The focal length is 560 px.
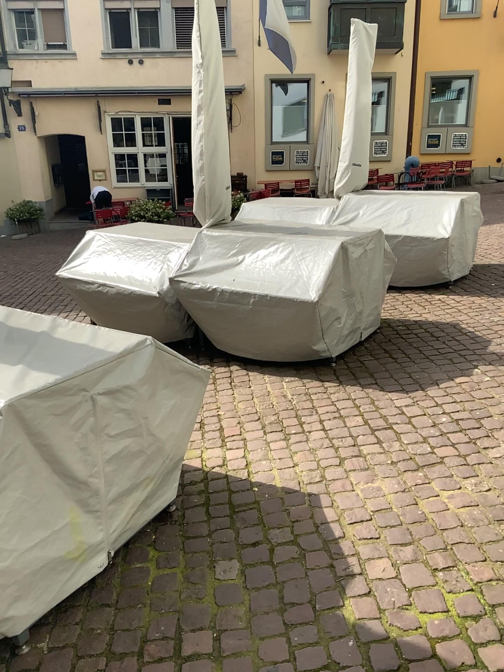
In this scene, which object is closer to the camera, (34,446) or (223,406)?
(34,446)

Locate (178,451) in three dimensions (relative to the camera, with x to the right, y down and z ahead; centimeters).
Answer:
(-31, 53, 243)

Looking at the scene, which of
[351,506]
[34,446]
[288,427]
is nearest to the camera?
[34,446]

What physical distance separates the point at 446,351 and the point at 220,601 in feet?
8.48

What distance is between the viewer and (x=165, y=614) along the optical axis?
6.26 ft

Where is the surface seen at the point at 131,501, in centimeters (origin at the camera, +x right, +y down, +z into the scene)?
(-47, 67, 218)

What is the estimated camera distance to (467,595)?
183 cm

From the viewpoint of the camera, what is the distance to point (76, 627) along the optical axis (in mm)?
1908

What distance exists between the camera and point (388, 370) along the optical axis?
3.73m

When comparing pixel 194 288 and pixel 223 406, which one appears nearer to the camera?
pixel 223 406

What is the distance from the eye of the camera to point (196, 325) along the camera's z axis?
4238 millimetres

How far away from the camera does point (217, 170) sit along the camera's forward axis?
4375 millimetres

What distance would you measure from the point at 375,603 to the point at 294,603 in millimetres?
269

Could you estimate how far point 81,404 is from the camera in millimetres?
1875

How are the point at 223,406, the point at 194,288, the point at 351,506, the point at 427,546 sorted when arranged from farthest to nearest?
1. the point at 194,288
2. the point at 223,406
3. the point at 351,506
4. the point at 427,546

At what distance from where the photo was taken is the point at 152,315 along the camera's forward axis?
4.32 meters

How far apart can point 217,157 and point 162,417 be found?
2701 millimetres

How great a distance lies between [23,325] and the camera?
236cm

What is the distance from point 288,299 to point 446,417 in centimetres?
120

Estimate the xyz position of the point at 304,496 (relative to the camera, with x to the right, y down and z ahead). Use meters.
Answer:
(0.24, 0.74, 2.47)

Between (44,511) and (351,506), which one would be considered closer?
(44,511)

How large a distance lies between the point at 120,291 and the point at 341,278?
1.84m

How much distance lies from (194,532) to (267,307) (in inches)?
68.2
